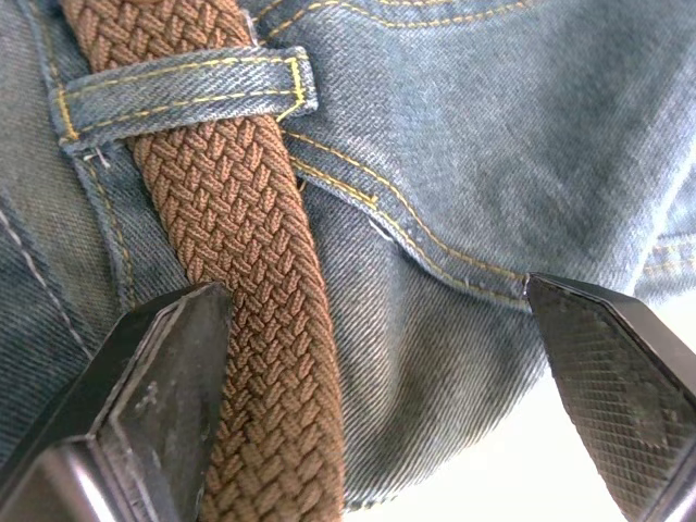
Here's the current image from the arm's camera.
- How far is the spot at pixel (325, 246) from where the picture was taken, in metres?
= 0.100
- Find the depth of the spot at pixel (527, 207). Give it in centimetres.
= 11.3
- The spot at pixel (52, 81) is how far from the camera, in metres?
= 0.089
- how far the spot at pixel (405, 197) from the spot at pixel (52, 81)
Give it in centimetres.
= 8.1
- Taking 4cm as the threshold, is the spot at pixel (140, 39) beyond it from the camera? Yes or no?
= Yes
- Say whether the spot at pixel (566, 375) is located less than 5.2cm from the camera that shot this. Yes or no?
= No
